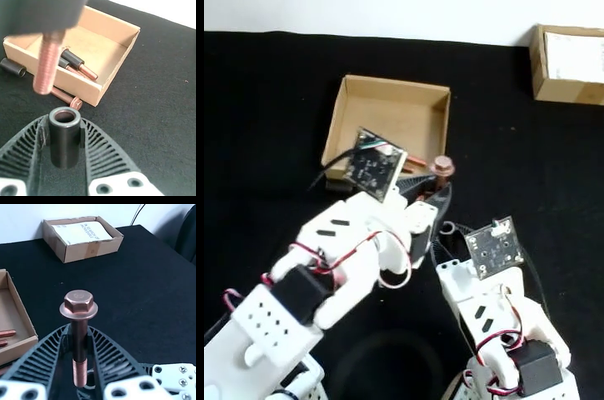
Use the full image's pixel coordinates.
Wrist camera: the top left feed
The estimated width of the black sleeve seen at <64, 139> is 1.8 cm.
Measured along its longest side, the black sleeve seen at <64, 139> is about 4.1 cm.
From the camera's viewpoint, the farther of the loose sleeve seen at <12, 67> and the black sleeve seen at <64, 139> is the loose sleeve.
The loose bolt seen at <66, 98> and the black sleeve seen at <64, 139> sit about 14.8 cm from each other.
